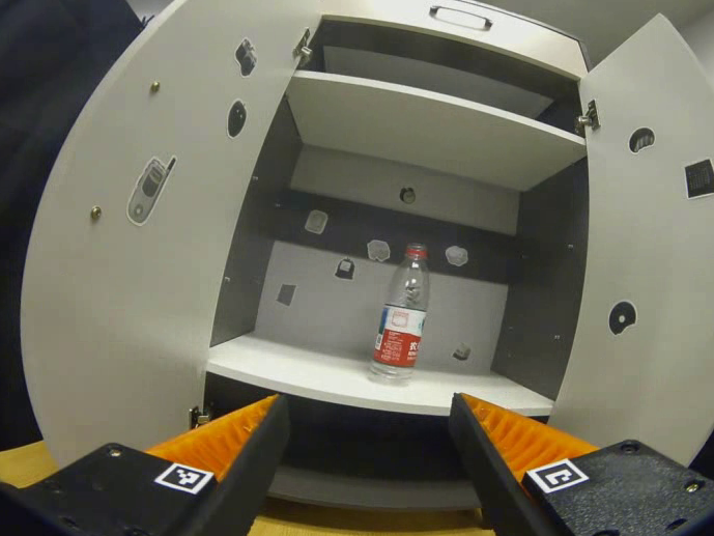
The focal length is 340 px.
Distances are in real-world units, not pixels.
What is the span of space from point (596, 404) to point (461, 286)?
39.9 cm

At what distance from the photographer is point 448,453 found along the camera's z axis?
52.7 cm

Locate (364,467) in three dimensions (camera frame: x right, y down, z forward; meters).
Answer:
(0.007, 0.386, 0.470)

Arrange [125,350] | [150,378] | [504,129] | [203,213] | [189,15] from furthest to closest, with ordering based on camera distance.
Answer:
[504,129] > [203,213] > [150,378] > [125,350] > [189,15]

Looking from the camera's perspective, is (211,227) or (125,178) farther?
(211,227)

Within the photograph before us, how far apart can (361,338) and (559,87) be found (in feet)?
2.19

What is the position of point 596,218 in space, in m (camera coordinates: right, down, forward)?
(0.324, -0.069, 0.360)

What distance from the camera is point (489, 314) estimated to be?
649 millimetres

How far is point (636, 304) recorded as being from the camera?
262 millimetres

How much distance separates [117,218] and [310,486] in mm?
477

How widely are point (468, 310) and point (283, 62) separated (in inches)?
23.50

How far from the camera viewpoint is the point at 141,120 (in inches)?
5.94

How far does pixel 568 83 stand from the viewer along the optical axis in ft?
1.34

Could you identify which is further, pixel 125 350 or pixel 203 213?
pixel 203 213

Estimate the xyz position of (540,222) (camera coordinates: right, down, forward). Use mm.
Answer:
(345, -91, 550)

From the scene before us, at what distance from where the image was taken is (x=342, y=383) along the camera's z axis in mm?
422

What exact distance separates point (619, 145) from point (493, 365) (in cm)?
53.1

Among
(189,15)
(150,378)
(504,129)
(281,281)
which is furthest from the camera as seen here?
(281,281)

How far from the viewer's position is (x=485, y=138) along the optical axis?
463 millimetres

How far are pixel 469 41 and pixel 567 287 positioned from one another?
0.47 metres

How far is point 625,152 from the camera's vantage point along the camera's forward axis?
29.3cm

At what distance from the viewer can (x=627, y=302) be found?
27.9cm

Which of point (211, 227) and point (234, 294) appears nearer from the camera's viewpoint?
point (211, 227)
